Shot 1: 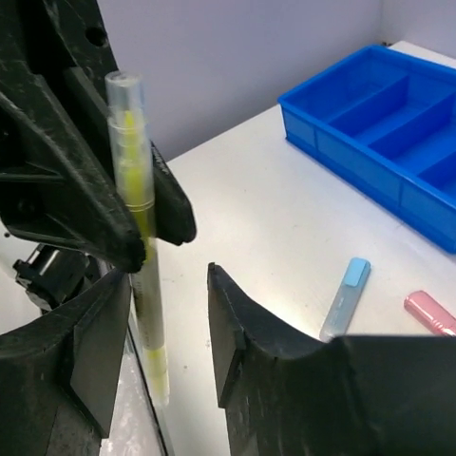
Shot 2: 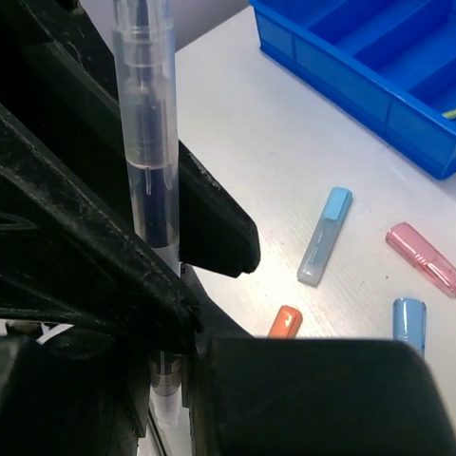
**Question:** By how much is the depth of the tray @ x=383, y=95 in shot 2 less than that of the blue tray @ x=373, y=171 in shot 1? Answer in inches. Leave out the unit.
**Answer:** 3.6

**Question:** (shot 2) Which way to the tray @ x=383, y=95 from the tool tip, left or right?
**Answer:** right

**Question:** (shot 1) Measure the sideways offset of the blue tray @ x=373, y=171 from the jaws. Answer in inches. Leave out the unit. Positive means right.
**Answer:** +10.0

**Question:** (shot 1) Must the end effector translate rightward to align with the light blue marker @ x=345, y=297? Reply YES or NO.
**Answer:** YES

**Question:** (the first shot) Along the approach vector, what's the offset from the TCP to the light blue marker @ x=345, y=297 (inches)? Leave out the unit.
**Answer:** 5.5

